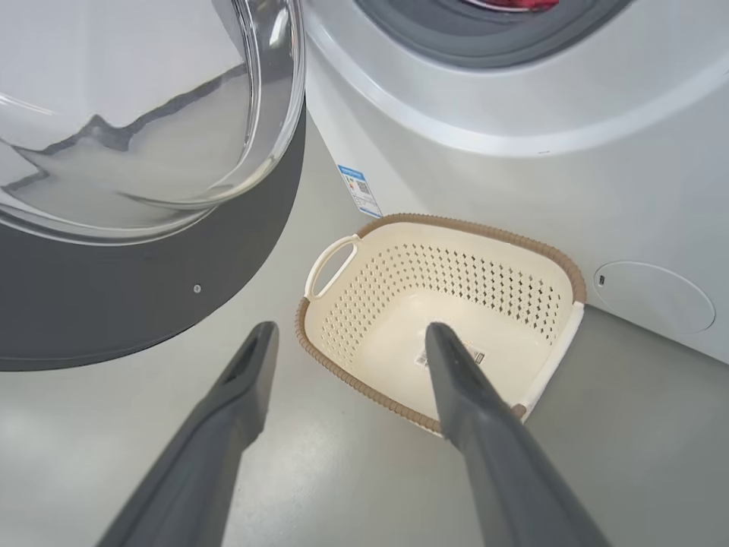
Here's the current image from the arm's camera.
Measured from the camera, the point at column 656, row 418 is 36.6 cm away.
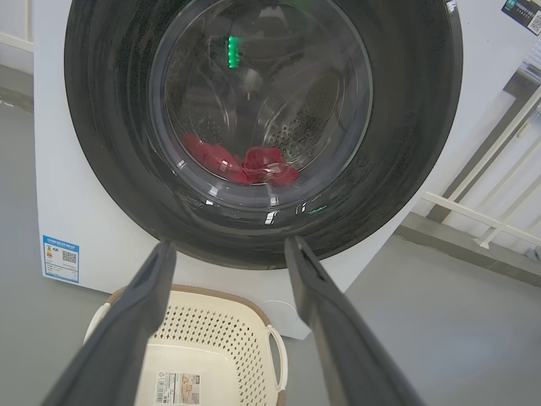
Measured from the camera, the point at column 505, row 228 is 146.1 cm away.
